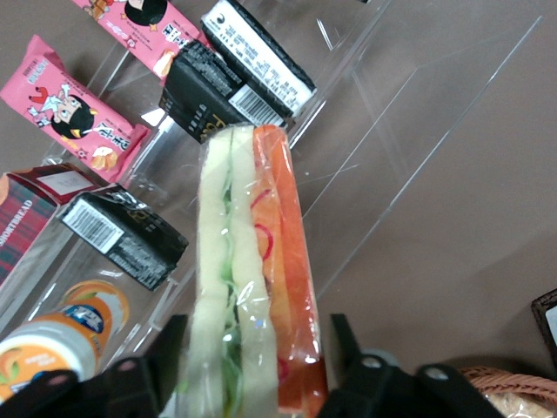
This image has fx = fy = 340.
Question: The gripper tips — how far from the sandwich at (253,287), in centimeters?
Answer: Around 3.0 centimeters.

